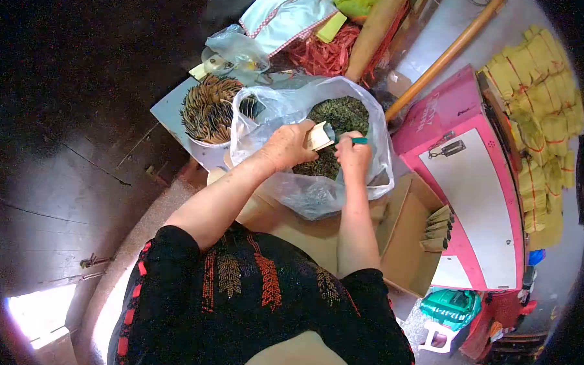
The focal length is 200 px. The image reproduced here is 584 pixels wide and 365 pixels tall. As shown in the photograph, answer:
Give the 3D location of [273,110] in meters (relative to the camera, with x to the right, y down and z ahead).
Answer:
(-0.037, -0.140, 0.369)

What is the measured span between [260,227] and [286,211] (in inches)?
2.86

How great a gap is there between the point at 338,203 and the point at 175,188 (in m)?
0.755

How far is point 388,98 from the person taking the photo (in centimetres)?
80.0

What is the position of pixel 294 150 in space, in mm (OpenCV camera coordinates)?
(4, -54, 330)

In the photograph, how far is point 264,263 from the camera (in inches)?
9.99

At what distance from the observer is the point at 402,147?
86.1cm

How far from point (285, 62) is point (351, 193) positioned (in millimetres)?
443

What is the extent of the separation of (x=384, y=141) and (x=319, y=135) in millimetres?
182

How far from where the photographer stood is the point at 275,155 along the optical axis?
0.313 meters

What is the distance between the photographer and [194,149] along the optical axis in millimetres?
445

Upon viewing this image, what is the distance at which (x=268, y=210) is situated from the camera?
45.5 centimetres

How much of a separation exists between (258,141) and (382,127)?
0.936 ft

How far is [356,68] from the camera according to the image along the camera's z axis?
54.8cm

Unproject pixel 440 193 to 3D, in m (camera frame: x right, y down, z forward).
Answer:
(0.562, 0.044, 0.599)

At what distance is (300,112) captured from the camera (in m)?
0.424

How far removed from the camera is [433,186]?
1.960ft
